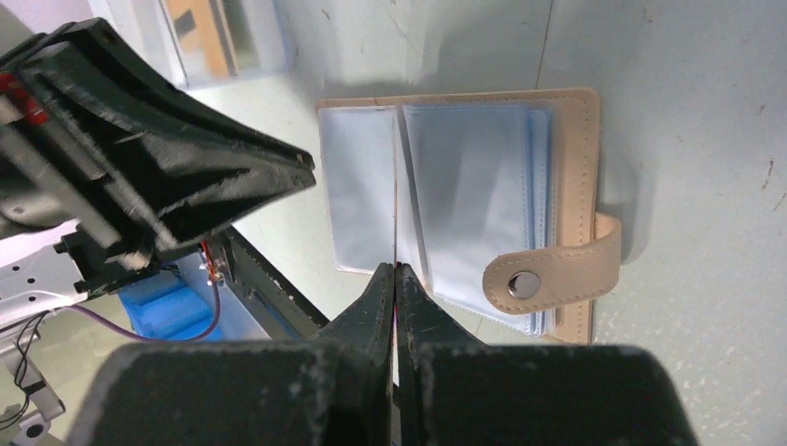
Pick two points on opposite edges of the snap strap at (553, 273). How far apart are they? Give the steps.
True size ≈ 4.6 cm
Edges: (490, 302), (620, 245)
Apparent size = sqrt((620 - 490)^2 + (302 - 245)^2) = 142 px
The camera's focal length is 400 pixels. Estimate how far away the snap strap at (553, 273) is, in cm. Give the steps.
Distance from the camera = focal length * true size / apparent size = 400 * 4.6 / 142 = 13.0 cm
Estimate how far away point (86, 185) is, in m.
0.177
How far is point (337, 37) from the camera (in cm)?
20.0
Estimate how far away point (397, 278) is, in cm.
12.5
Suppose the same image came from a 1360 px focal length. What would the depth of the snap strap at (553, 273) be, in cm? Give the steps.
Distance from the camera = focal length * true size / apparent size = 1360 * 4.6 / 142 = 44.1 cm
